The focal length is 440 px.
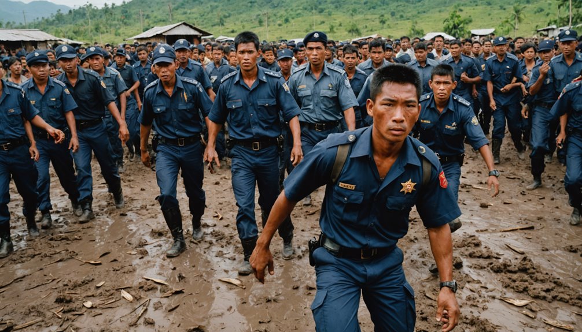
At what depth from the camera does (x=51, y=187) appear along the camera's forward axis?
8383mm

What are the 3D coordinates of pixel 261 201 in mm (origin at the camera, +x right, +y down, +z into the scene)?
(-336, 406, 5066)

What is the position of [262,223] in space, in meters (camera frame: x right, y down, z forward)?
(-0.34, 0.70, 5.37)

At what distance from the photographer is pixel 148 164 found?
5.45m

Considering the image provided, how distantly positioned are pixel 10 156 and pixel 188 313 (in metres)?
3.30

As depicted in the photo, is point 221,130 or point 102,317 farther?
point 221,130

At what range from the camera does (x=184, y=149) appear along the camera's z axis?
533cm

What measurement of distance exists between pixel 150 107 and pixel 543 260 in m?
4.92

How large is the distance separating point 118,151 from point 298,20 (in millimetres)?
72411

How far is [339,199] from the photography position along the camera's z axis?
258cm

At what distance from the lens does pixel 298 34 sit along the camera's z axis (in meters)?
65.1

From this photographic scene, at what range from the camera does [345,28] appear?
6569 centimetres

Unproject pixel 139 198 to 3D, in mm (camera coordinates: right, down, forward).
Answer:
(-2584, 563, 7516)

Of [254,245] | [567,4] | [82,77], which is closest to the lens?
[254,245]

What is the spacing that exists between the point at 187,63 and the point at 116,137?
214 centimetres

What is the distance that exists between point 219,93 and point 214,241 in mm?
1980

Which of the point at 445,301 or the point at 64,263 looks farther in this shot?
the point at 64,263

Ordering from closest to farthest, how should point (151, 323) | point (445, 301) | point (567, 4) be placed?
point (445, 301)
point (151, 323)
point (567, 4)

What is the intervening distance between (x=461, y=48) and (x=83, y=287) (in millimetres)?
10728

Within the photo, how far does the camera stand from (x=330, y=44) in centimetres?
1523

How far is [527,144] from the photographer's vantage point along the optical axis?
9859 mm

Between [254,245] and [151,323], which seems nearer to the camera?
[151,323]

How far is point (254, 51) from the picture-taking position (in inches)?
190
